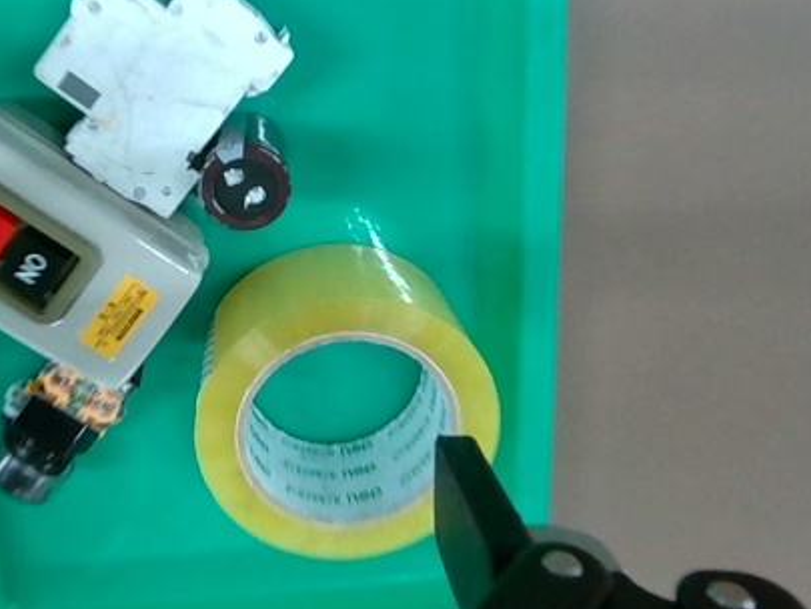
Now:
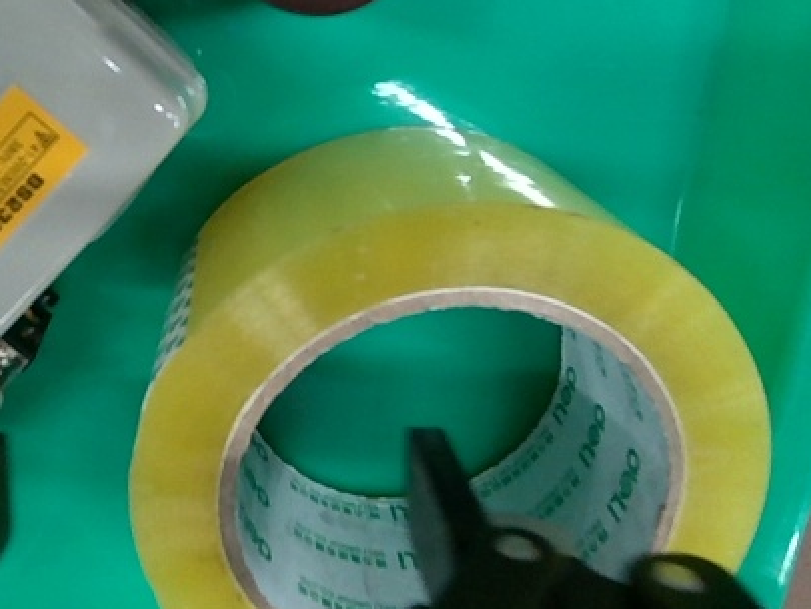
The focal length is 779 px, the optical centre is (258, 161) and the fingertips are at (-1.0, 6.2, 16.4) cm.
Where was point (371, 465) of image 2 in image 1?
[326, 427]
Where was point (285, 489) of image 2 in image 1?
[278, 443]
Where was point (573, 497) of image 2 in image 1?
[424, 436]
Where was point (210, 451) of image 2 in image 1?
[231, 420]
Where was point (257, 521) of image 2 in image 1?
[261, 458]
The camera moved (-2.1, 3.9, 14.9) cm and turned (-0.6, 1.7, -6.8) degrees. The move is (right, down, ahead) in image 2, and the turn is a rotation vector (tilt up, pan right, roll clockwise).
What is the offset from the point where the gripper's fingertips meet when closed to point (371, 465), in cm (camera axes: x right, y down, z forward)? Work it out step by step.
Match in image 1: (326, 427)
Lens distortion: small
With the camera's turn undone = (326, 427) rotated by (0.6, -1.7, 6.8) degrees = (271, 422)
Disparity in x = 271 − 371 = -100 px
Pixels from centre = 271 − 258 = 13 px
Depth = (focal length × move right − pixels from centre × move ahead) / disparity = (779 × (-2.1) − 13 × 14.9) / (-100) = (-1635.9 − 193.7) / (-100) = -1829.6 / (-100) = 18.3 cm
Right of the camera = (x − centre x) × depth / focal length = (371 − 258) × 18.3 / 779 = 2.7 cm
Down from the camera = (y − centre y) × depth / focal length = (465 − 161) × 18.3 / 779 = 7.1 cm
From the fingertips = (right, down, depth) − fingertips = (2.7, 7.1, 18.3) − (-1.0, 6.2, 16.4) = (3.7, 0.9, 1.9) cm
Is that point where the fingertips would close? no
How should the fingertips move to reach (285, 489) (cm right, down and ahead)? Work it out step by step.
Match in image 1: (278, 443)
Lens distortion: small
With the camera's turn undone = (278, 443) rotated by (0.6, -1.7, 6.8) degrees = (222, 433)
Disparity in x = 222 − 285 = -63 px
Pixels from centre = 222 − 258 = -36 px
Depth = (focal length × move right − pixels from centre × move ahead) / disparity = (779 × (-2.1) − (-36) × 14.9) / (-63) = (-1635.9 − (-536.4)) / (-63) = -1099.5 / (-63) = 17.5 cm
Right of the camera = (x − centre x) × depth / focal length = (285 − 258) × 17.5 / 779 = 0.6 cm
Down from the camera = (y − centre y) × depth / focal length = (489 − 161) × 17.5 / 779 = 7.4 cm
From the fingertips = (right, down, depth) − fingertips = (0.6, 7.4, 17.5) − (-1.0, 6.2, 16.4) = (1.6, 1.2, 1.1) cm
Is that point where the fingertips would close? maybe
